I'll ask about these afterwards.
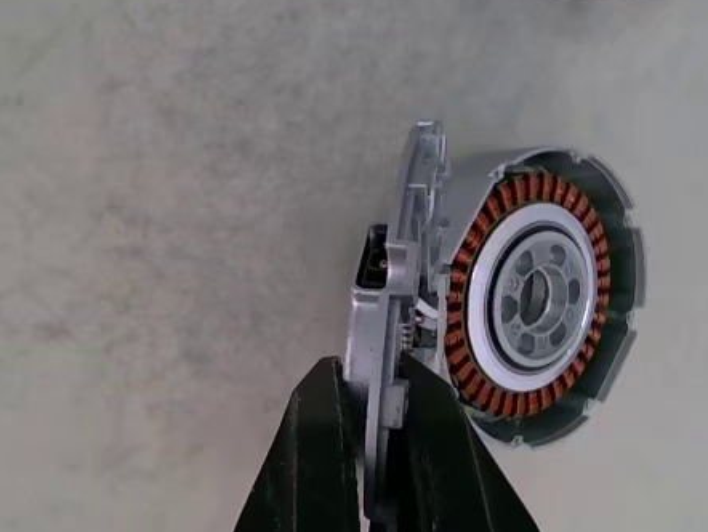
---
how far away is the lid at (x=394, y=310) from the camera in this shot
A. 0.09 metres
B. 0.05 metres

A

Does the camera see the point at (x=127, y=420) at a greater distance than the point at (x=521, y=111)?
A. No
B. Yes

A

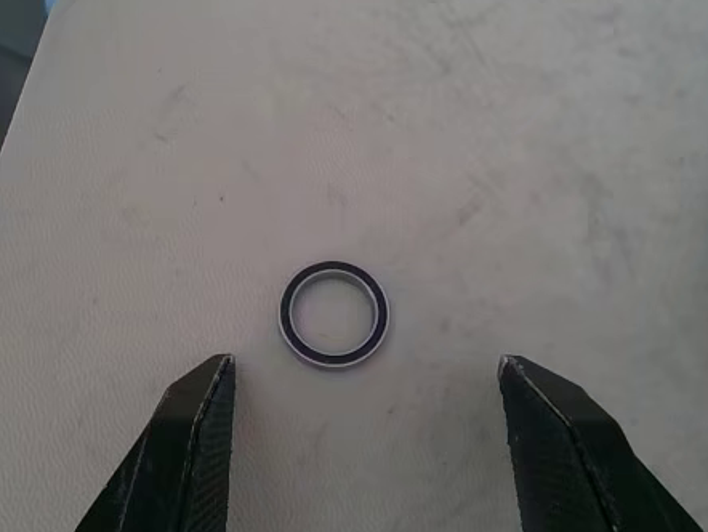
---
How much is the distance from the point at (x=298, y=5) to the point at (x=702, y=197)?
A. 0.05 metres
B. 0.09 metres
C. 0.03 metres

B

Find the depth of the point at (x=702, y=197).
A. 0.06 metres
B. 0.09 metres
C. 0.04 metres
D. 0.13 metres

D

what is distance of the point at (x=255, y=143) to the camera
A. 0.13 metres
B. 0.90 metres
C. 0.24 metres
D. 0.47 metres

A

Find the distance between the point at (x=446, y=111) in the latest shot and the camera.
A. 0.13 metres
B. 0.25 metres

A

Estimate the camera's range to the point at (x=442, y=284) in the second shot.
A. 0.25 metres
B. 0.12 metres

B

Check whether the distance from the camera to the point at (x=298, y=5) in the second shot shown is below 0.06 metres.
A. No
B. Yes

A

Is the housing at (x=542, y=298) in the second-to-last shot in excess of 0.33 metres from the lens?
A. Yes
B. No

B

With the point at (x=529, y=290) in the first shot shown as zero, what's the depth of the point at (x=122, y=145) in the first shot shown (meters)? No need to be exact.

-0.03 metres

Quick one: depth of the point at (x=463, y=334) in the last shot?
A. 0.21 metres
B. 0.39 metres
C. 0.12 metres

C

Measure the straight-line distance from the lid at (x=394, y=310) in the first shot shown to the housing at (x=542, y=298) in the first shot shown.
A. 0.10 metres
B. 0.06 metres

A

